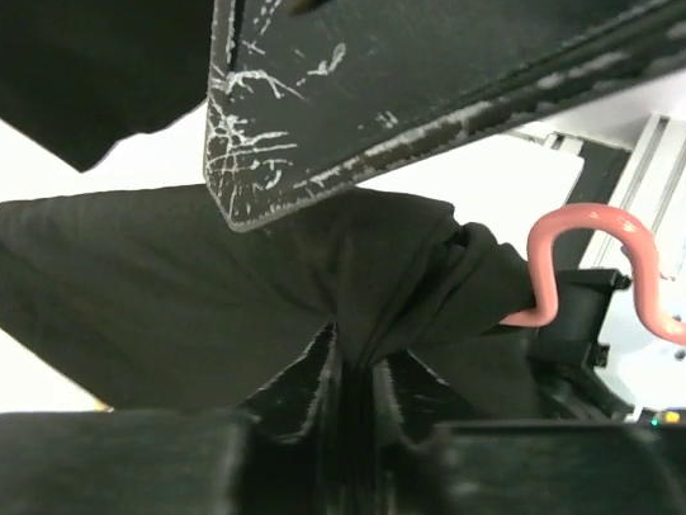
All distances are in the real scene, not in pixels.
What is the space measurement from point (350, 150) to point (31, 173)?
33.31 inches

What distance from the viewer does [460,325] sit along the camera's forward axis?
5.13 inches

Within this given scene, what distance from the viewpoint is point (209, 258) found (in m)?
0.194

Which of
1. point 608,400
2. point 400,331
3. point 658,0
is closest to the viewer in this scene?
point 658,0

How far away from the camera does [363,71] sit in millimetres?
62

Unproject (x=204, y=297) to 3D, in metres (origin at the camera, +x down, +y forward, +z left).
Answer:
(0.016, 0.201, 0.055)

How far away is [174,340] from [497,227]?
36.8 centimetres

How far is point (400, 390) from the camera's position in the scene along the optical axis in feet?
0.288

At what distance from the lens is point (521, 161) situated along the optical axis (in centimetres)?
52.6

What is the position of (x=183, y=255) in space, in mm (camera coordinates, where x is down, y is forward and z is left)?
(-1, 201, 63)

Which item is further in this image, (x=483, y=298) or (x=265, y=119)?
(x=483, y=298)

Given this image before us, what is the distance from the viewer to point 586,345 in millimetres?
269

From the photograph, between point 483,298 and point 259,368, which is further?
point 259,368

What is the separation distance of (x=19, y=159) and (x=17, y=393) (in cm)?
36.5

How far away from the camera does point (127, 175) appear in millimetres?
695

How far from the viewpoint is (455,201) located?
524 mm

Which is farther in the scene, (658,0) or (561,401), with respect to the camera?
(561,401)

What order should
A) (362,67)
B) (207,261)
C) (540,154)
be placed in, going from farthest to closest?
1. (540,154)
2. (207,261)
3. (362,67)

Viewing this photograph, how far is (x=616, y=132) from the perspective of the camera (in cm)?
53.2

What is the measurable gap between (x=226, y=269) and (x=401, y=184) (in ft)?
1.283

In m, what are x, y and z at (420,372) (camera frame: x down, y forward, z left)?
(0.022, 0.096, -0.015)

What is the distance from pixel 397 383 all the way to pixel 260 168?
0.046 m
